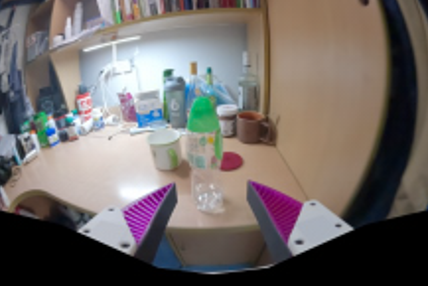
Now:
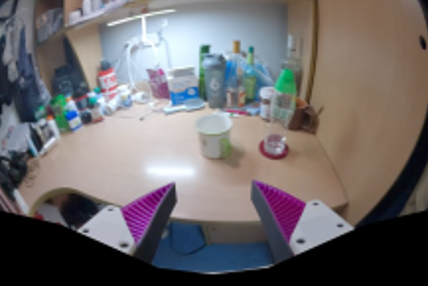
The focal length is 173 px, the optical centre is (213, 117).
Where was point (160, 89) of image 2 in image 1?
[129, 113]
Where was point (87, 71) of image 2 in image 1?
[67, 94]
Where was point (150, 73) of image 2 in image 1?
[120, 97]
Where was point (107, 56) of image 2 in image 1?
[85, 81]
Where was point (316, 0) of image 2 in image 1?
[267, 14]
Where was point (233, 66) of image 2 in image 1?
[192, 87]
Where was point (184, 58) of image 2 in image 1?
[151, 83]
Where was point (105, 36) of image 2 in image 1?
[84, 62]
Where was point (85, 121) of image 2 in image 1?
[63, 139]
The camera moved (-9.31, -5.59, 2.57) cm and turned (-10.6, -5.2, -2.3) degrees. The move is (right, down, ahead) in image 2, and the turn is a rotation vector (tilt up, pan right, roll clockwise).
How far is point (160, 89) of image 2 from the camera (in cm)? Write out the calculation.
In image 1: (129, 113)
Lens distortion: too large to triangulate
Estimated depth ≈ 77.4 cm
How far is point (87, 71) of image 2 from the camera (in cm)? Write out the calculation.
In image 1: (67, 94)
Lens distortion: too large to triangulate
Estimated depth ≈ 67.8 cm
